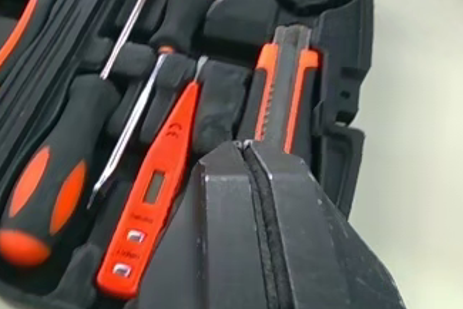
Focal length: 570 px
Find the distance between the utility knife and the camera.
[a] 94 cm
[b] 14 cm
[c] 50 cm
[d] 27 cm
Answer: d
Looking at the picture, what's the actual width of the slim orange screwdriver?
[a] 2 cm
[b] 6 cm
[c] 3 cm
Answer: a
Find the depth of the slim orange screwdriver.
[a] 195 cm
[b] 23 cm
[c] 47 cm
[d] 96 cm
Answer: b
